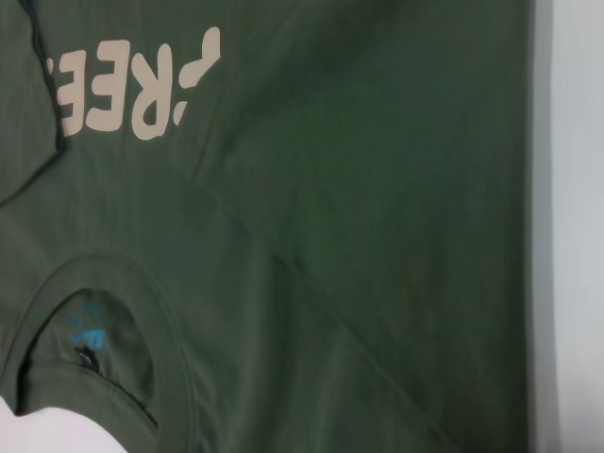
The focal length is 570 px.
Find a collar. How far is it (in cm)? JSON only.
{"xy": [165, 331], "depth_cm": 29.5}
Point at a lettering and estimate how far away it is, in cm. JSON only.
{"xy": [123, 92], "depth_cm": 33.0}
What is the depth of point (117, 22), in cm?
33.7
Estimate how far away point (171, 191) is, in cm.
29.9
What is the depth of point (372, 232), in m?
0.225
